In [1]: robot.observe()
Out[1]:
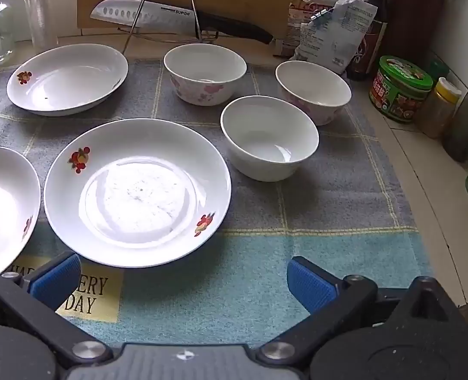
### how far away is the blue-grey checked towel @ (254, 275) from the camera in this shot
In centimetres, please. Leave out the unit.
29.0

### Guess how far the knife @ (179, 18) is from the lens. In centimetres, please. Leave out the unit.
45.6

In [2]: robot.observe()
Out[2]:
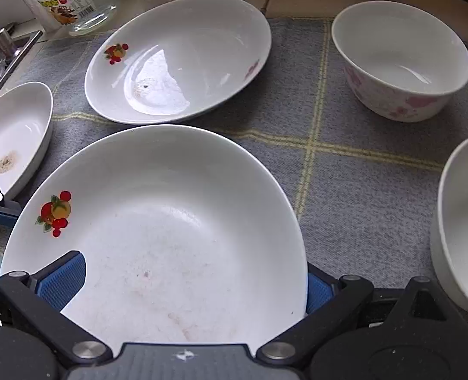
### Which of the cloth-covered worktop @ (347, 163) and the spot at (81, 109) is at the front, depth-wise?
cloth-covered worktop @ (347, 163)

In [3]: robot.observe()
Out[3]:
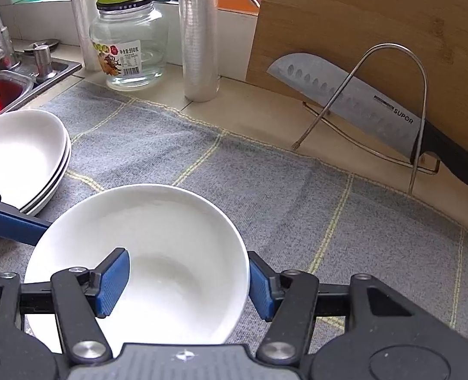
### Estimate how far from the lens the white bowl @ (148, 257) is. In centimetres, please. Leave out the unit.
16.7

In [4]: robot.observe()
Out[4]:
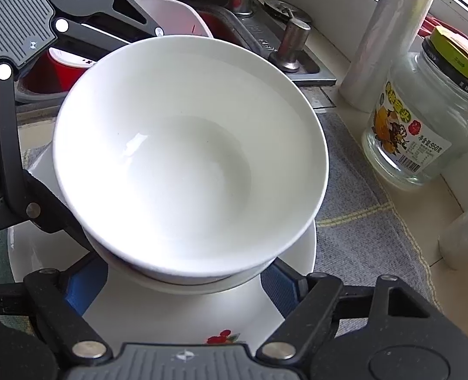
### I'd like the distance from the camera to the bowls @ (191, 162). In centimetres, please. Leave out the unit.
15.1

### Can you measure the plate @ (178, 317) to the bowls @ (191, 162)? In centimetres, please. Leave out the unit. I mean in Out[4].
9.4

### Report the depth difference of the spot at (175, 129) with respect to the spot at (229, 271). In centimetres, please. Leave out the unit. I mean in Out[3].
22.7

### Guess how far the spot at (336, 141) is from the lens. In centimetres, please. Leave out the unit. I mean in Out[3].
37.5

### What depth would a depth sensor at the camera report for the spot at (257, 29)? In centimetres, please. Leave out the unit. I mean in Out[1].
47.3

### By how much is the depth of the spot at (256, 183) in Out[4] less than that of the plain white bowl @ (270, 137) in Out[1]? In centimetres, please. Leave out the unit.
24.3

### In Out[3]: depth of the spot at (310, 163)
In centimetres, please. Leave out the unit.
34.3

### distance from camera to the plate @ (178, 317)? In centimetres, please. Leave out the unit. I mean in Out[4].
17.8

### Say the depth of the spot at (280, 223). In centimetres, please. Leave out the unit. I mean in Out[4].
12.0

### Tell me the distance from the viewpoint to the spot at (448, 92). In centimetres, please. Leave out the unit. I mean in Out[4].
22.5

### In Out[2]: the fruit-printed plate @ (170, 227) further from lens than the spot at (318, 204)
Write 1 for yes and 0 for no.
0

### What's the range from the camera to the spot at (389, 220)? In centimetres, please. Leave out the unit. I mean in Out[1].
35.7

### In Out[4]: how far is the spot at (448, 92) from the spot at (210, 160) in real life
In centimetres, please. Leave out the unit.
22.5

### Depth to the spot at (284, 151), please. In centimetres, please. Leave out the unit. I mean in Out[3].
35.9

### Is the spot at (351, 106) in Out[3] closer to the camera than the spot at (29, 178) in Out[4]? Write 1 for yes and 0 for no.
0

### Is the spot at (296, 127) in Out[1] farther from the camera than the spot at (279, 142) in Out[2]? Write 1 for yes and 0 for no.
1

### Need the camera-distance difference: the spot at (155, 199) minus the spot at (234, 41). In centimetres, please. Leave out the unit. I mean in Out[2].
-11.7

